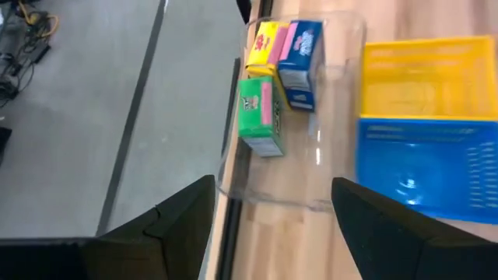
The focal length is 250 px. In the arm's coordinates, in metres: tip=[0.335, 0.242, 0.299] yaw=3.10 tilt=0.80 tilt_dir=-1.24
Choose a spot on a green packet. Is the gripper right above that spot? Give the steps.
Green packet: at (261, 117)
Going straight down, the gripper lands at: (329, 226)
Gap right in the picture ≈ -0.052 m
Gap up in the picture ≈ 0.113 m
Picture right, in the arm's axes = (cos(yaw), sin(yaw)) = (cos(3.10), sin(3.10)) = (-0.999, 0.042)
Picture up, in the arm's axes = (-sin(yaw), cos(yaw)) = (-0.042, -0.999)
Move = gap right × picture right + gap up × picture up = -0.052 × (-0.999, 0.042) + 0.113 × (-0.042, -0.999) = (0.047, -0.115) m
Goal = tip + move = (0.335, 0.242) + (0.047, -0.115) = (0.382, 0.127) m
Length of the move = √(0.047² + (-0.115)²) = 0.124 m
Lined up (within 0.02 m)? 0.124 ≥ 0.02, so no
